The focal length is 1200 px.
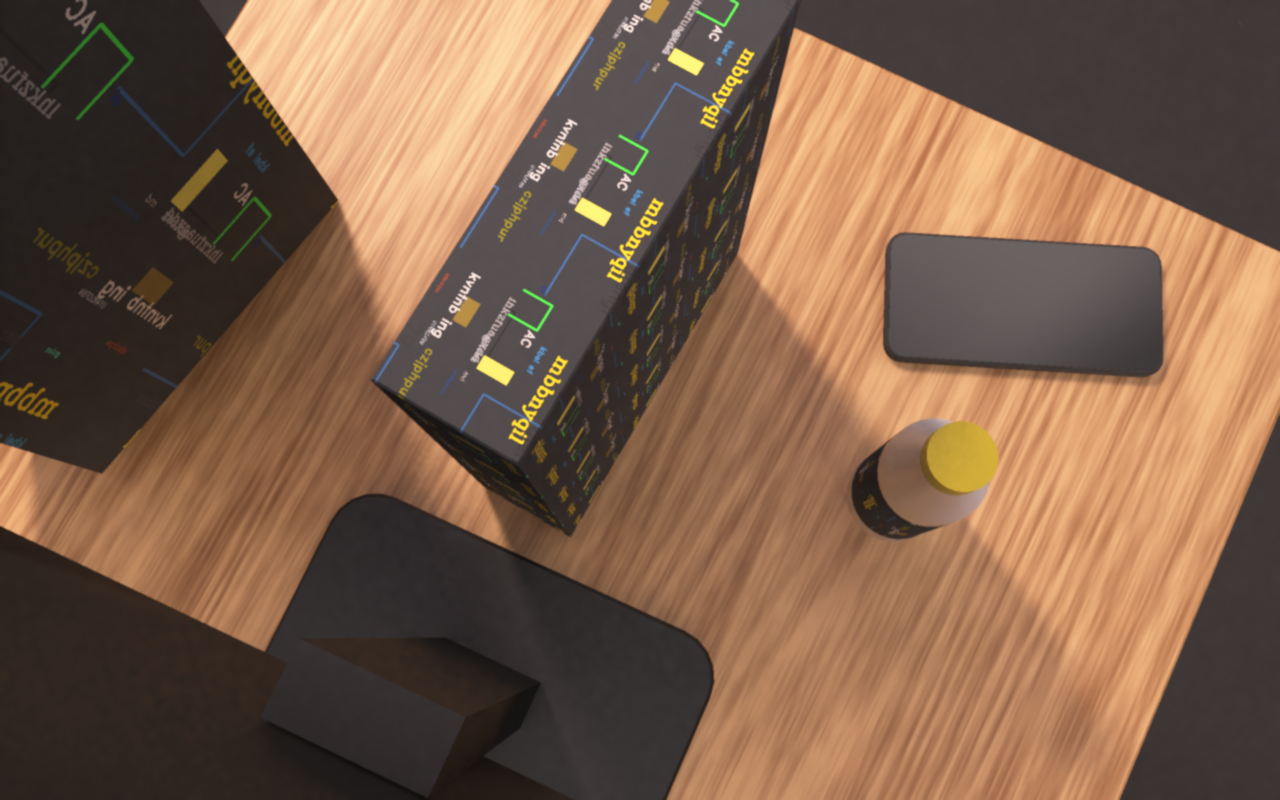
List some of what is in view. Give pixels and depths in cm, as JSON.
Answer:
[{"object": "phone", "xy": [1023, 305], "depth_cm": 65.9}]

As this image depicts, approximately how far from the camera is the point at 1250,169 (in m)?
1.532

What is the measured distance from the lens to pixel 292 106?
2.267ft

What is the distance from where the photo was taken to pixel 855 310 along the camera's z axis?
66.7 cm

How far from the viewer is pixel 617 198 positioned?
38.9 centimetres

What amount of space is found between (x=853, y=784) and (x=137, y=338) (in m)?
0.424

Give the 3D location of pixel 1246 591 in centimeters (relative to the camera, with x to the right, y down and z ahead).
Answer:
(72.1, 22.8, 143.0)

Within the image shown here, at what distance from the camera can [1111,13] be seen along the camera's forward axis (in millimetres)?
1574

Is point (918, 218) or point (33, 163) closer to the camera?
point (33, 163)

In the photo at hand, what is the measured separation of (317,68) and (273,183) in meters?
0.123

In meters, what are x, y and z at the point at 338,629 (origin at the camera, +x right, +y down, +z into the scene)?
(-0.157, 0.119, 0.624)

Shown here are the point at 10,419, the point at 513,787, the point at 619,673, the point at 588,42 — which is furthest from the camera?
the point at 619,673

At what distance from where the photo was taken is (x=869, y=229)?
676mm

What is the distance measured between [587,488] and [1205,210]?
4.012ft

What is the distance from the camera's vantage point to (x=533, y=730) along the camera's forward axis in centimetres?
61.4

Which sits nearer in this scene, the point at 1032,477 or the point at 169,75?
the point at 169,75

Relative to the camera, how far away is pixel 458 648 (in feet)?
1.942

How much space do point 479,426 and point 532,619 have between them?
272mm
